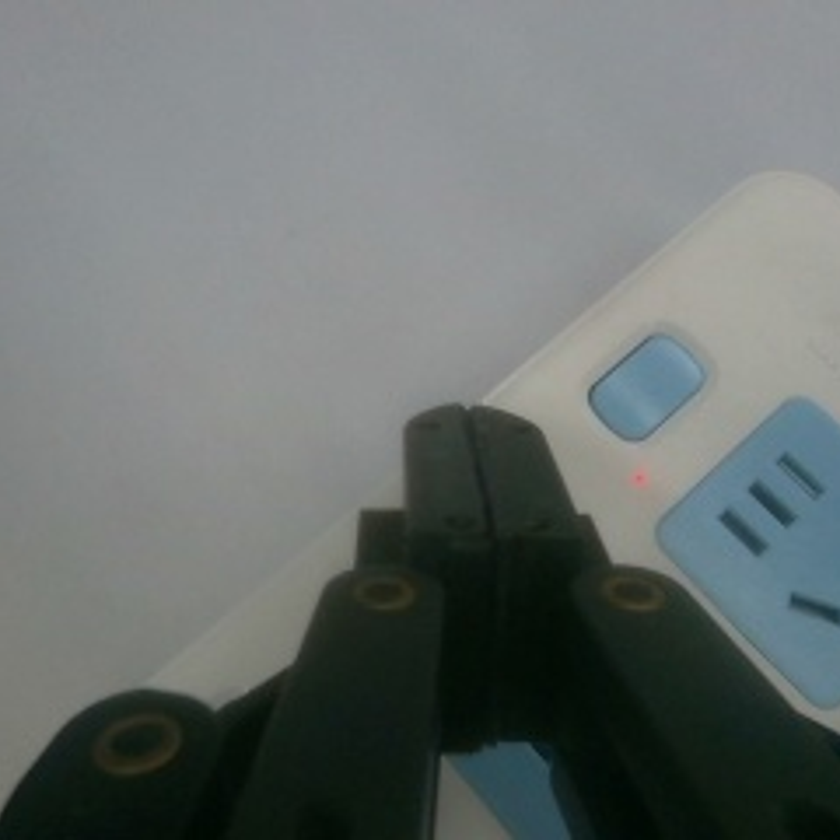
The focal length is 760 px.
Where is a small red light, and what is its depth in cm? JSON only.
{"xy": [638, 477], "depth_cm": 11.4}
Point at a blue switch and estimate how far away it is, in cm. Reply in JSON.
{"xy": [645, 383], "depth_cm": 11.9}
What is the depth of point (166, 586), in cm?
13.7
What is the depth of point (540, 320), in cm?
15.1
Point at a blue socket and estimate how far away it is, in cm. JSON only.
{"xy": [817, 547], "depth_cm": 11.0}
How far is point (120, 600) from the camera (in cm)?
13.7
